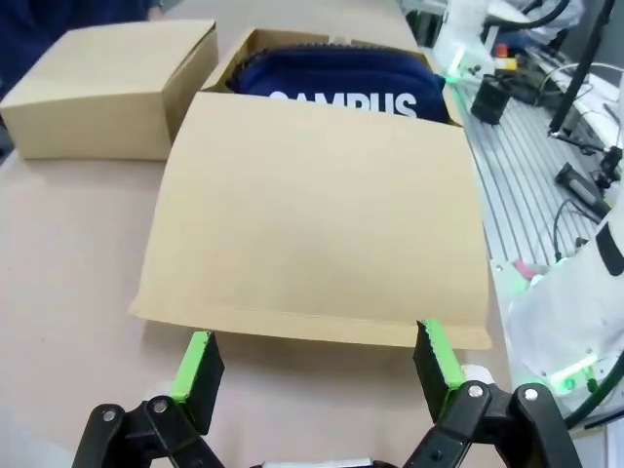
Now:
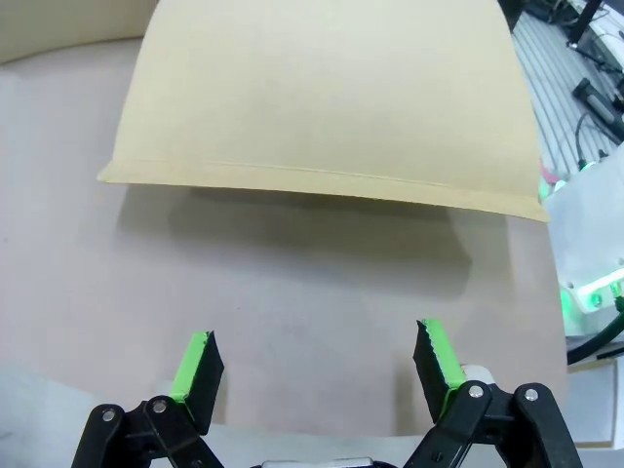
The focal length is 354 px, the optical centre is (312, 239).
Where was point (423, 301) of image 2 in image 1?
[390, 411]
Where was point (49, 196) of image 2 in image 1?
[80, 308]
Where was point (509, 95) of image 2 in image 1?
[468, 236]
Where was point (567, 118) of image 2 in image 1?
[549, 207]
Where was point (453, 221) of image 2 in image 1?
hidden
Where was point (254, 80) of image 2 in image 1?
[255, 238]
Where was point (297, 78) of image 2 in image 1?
[289, 237]
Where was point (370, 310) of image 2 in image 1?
[346, 419]
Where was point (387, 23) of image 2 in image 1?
[365, 178]
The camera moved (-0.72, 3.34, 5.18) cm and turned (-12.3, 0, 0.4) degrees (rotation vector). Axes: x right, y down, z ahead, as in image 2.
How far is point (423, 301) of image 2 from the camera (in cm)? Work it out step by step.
In image 1: (390, 411)
Lens distortion: too large to triangulate
Estimated depth ≈ 18.8 cm
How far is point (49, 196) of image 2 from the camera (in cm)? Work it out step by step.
In image 1: (80, 308)
Lens distortion: too large to triangulate
Estimated depth ≈ 19.2 cm
